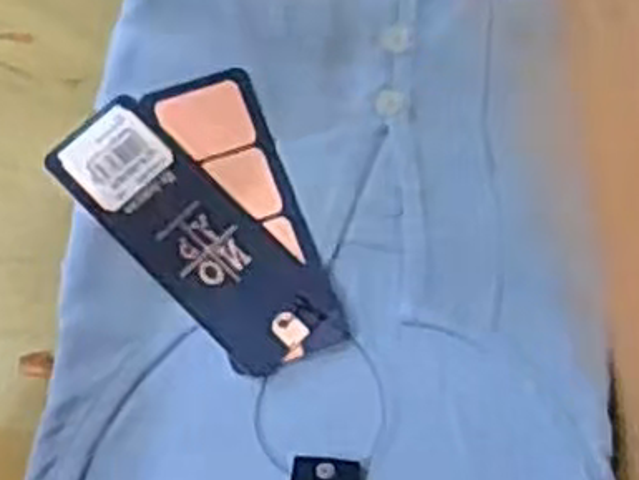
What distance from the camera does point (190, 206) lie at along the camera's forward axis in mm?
438

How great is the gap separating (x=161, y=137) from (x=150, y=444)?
11.8 centimetres

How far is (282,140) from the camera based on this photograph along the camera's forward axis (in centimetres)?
45.0

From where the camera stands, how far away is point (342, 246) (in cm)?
44.1

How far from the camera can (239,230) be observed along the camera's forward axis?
0.438 meters

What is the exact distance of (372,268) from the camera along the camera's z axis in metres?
0.441

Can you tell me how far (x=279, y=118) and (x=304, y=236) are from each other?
0.050m

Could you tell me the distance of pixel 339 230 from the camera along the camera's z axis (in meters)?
0.442

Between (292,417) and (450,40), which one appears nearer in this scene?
(292,417)

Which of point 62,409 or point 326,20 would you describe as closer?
point 62,409

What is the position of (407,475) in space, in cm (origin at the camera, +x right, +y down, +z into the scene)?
(3.2, 8.8, 43.1)

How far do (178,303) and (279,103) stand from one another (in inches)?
3.61

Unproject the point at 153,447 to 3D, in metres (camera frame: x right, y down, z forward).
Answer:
(-0.061, 0.076, 0.419)

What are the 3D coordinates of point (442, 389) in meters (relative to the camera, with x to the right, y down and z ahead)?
(0.046, 0.057, 0.440)

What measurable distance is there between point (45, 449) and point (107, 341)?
0.146 ft

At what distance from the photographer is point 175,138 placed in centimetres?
44.5

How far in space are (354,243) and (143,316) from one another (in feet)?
0.282

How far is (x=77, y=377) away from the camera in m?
0.416

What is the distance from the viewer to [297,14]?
47.0 centimetres

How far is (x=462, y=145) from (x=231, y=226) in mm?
101
